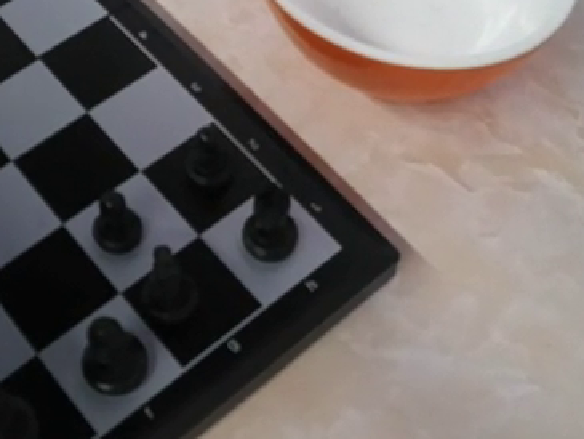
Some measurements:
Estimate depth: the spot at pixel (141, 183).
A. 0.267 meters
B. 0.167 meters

A

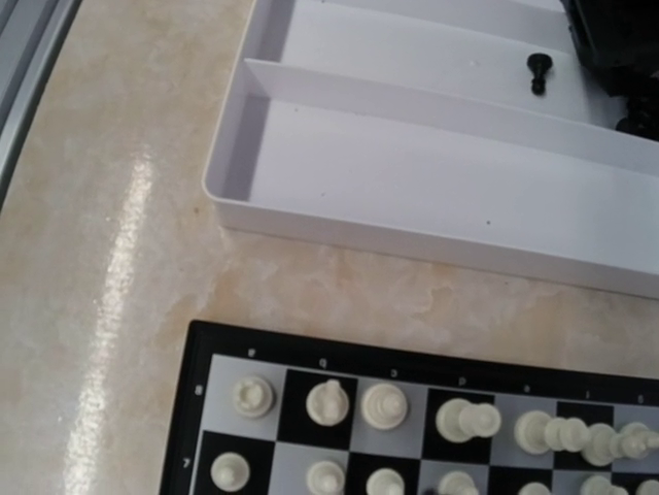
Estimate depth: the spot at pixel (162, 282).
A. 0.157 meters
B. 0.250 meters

B

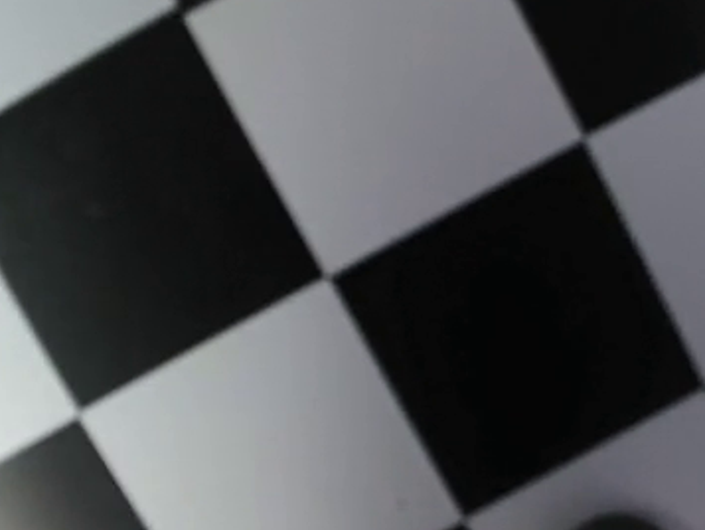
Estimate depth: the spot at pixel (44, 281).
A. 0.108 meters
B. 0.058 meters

A

